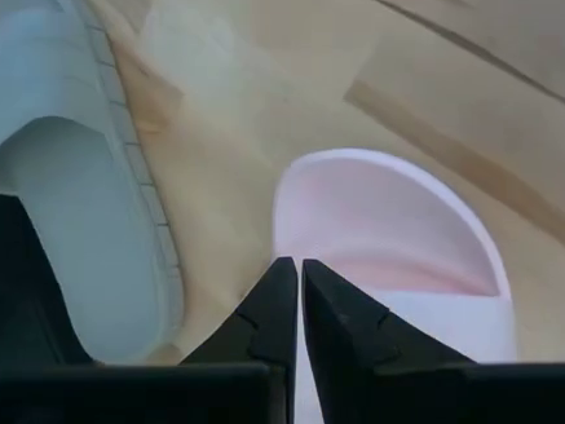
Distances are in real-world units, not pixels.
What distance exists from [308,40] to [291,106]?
3.2cm

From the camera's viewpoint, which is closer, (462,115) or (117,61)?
(462,115)

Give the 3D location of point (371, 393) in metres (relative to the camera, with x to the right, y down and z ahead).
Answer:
(0.013, 0.026, 0.061)

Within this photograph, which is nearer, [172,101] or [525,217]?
[525,217]

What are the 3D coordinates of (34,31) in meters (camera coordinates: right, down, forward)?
(-0.134, -0.098, 0.220)

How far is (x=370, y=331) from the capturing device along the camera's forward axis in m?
0.069

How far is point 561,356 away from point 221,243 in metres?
0.166

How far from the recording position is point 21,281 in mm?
272

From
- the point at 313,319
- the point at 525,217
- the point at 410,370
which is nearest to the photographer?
the point at 410,370

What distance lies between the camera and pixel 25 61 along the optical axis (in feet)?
0.707

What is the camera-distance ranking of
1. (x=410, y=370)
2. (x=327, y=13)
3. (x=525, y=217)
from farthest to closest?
(x=327, y=13) → (x=525, y=217) → (x=410, y=370)

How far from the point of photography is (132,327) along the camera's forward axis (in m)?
0.236

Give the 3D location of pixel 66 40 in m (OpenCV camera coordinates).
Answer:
(-0.116, -0.092, 0.219)

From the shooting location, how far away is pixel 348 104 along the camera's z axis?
0.198 meters

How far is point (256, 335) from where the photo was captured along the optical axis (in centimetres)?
6.5

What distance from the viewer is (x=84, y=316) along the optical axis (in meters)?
0.253

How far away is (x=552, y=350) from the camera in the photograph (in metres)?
0.175

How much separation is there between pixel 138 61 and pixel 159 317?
150mm

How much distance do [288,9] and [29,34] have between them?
141 millimetres

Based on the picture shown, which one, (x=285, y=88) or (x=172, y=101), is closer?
(x=285, y=88)

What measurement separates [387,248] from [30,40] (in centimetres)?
21.3

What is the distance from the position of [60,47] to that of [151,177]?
0.279 ft

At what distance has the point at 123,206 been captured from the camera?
0.769 feet
